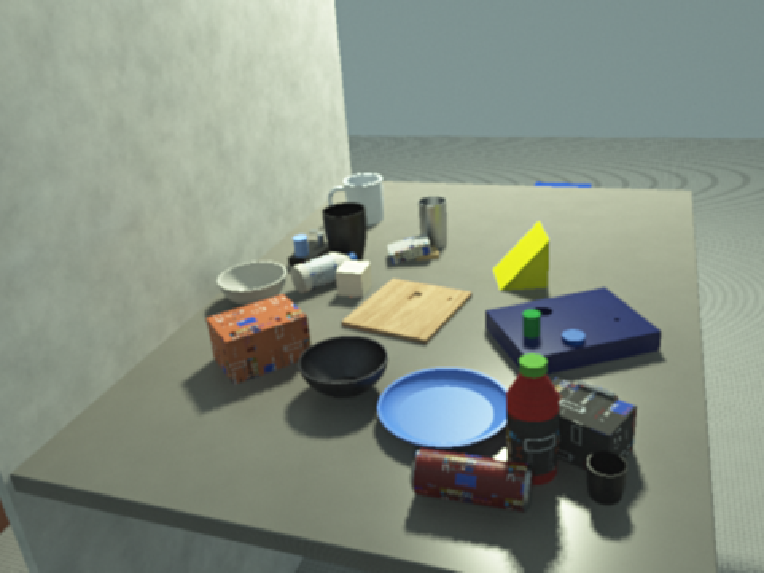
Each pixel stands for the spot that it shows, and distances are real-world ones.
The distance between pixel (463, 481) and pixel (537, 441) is 9.6 centimetres.
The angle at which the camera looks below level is 26 deg.
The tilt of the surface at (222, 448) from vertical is 90 deg.
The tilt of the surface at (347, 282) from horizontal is 90 deg.
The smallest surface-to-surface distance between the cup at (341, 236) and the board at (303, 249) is 1.7 centimetres.
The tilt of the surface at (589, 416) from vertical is 90 deg.
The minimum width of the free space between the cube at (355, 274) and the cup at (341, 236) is 7.9 centimetres.
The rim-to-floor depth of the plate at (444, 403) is 1.6 centimetres.
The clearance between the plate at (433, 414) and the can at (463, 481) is 2.9 centimetres.
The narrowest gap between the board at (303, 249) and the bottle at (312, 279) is 5.3 centimetres.
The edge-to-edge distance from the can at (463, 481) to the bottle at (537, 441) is 0.8 centimetres.
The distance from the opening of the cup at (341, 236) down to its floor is 10.4 centimetres.
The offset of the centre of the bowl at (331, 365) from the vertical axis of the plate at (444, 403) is 16.2 centimetres.
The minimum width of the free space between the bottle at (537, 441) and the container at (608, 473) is 3.8 centimetres.
